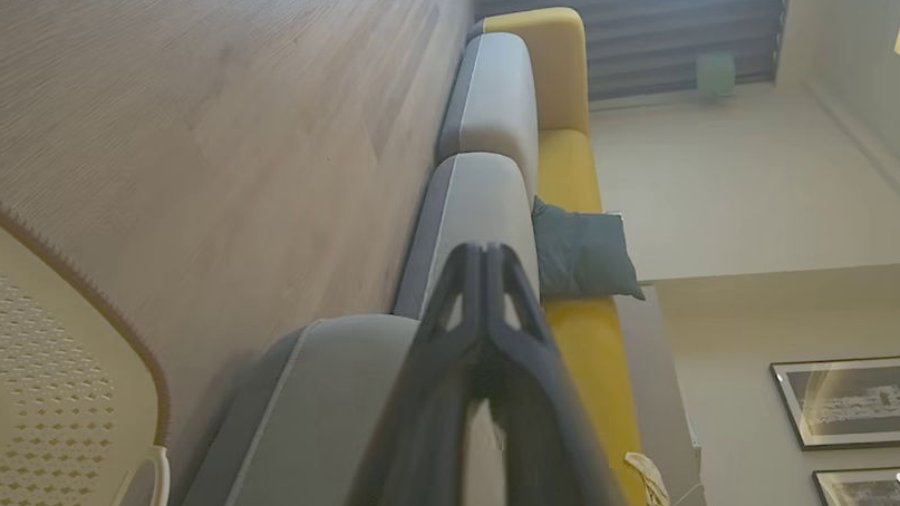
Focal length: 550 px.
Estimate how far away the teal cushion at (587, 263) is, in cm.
225.3
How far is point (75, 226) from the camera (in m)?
0.551
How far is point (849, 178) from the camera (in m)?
2.999
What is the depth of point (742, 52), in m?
3.680
